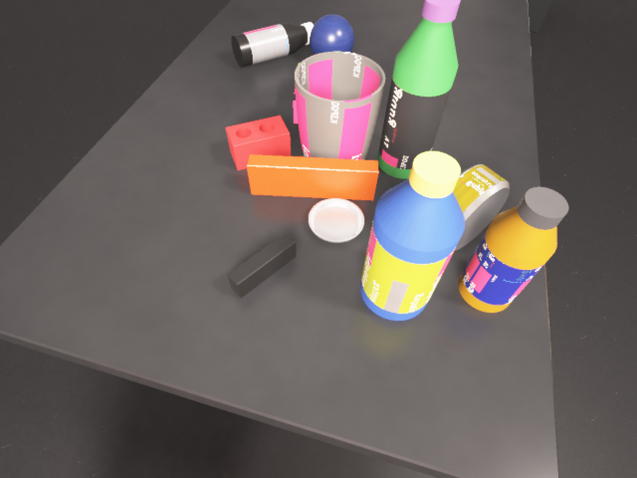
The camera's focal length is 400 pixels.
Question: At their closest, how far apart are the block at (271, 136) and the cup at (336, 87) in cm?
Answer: about 1 cm

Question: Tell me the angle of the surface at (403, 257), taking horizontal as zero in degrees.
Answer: about 90°

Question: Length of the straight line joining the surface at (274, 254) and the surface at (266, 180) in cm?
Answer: about 10 cm

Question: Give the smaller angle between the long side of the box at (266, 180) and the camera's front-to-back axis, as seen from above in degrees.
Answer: about 89°

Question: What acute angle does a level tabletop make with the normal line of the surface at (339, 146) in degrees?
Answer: about 5°

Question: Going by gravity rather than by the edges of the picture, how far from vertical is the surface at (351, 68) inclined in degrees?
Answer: about 2°

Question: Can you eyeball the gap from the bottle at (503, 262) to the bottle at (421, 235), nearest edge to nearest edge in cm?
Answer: about 3 cm

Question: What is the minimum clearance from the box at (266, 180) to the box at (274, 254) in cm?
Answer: about 7 cm

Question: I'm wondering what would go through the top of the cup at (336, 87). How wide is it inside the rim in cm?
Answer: about 9 cm

